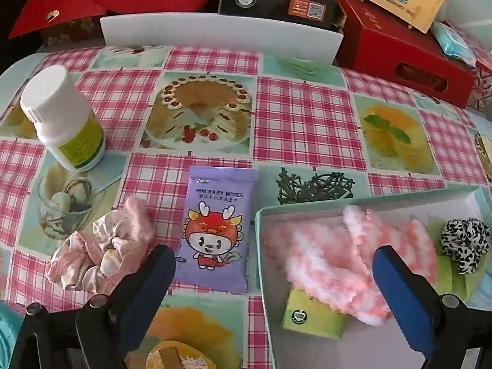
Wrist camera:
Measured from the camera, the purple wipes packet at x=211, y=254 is 17.8 centimetres away.
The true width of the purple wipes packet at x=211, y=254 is 5.1 centimetres.
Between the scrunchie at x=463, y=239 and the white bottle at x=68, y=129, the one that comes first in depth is the white bottle.
